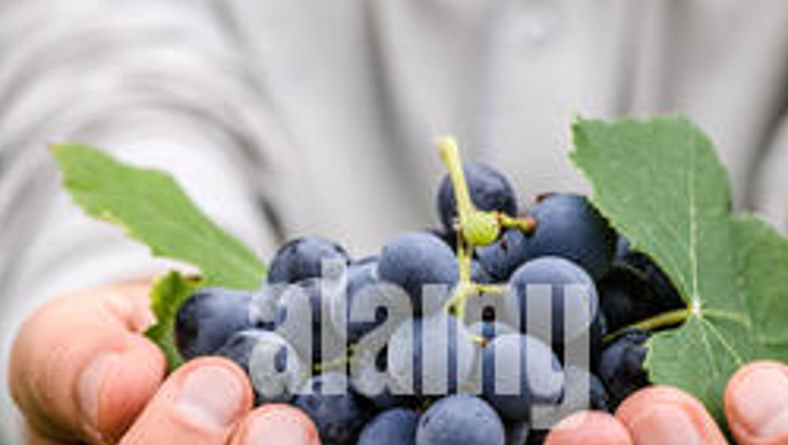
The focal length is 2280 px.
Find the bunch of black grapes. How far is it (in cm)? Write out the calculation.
Position in the image: (442, 332)
Edge pixels: (184, 358), (682, 301)
Apparent size = √((682 - 184)² + (358 - 301)²) = 501 px
Physical size ≈ 9.3 cm
Distance = focal length · physical size / apparent size = 2280 · 9.3 / 501 = 42.3 cm
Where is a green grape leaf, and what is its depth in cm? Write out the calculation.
Position in the image: (159, 231)
Edge pixels: (74, 146), (228, 288)
Apparent size = √((228 - 74)² + (288 - 146)²) = 209 px
Physical size ≈ 4.3 cm
Distance = focal length · physical size / apparent size = 2280 · 4.3 / 209 = 46.9 cm
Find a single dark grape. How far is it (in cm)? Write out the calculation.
Position in the image: (553, 301)
Edge pixels: (518, 269), (591, 336)
Apparent size = √((591 - 518)² + (336 - 269)²) = 99 px
Physical size ≈ 1.8 cm
Distance = focal length · physical size / apparent size = 2280 · 1.8 / 99 = 41.5 cm
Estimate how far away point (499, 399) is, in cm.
41.3
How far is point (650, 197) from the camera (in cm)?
44.2
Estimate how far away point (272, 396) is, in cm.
42.7
